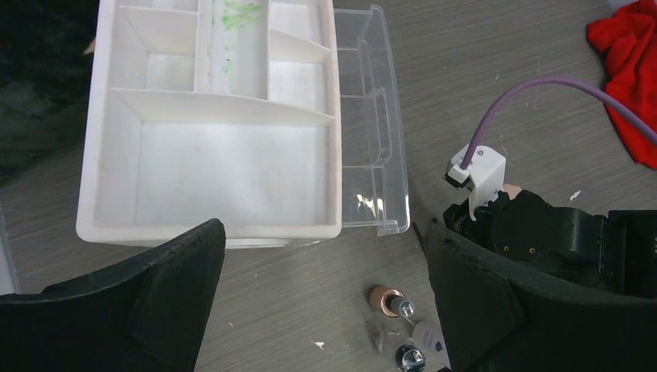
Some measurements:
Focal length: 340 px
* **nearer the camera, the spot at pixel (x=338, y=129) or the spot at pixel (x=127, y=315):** the spot at pixel (x=127, y=315)
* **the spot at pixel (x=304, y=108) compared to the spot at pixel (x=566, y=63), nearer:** the spot at pixel (x=304, y=108)
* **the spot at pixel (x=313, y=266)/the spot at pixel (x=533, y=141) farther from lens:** the spot at pixel (x=533, y=141)
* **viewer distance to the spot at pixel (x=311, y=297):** 0.47 m
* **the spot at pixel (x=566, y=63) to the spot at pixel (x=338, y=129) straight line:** 0.61 m
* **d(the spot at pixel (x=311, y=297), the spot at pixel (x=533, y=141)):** 0.47 m
